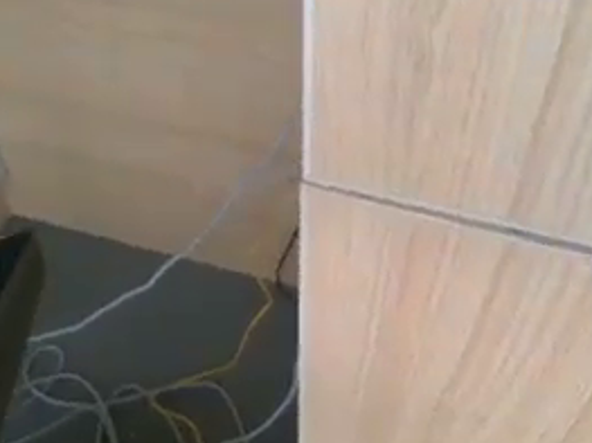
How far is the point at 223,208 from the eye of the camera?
121.3 centimetres

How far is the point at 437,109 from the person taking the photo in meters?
0.29

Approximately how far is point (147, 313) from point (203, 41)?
0.55m

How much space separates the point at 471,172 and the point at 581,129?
0.05 meters

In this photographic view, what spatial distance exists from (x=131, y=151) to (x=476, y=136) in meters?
0.96

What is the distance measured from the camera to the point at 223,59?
0.98 metres

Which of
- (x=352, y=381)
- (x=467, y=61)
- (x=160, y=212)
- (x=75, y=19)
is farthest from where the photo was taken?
(x=160, y=212)

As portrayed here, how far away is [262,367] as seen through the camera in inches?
49.01

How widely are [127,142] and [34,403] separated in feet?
1.55

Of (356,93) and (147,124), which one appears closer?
(356,93)

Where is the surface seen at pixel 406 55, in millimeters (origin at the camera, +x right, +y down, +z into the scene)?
(40, -61, 279)

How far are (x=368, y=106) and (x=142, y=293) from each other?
43.12 inches

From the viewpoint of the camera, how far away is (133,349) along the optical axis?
127.0 centimetres

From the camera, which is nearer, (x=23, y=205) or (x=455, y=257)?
(x=455, y=257)

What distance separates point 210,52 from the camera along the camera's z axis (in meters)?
0.97

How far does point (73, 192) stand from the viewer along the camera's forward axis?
1342 millimetres

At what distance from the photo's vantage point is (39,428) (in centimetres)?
119.4

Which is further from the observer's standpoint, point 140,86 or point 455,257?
point 140,86

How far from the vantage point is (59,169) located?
1300 millimetres

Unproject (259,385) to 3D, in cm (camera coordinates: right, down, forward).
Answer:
(-6.3, 27.9, 122.6)

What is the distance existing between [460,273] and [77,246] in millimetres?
1164

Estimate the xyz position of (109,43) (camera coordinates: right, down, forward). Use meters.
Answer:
(-0.261, -0.245, 1.030)

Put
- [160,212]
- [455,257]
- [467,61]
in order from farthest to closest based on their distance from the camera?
[160,212], [455,257], [467,61]
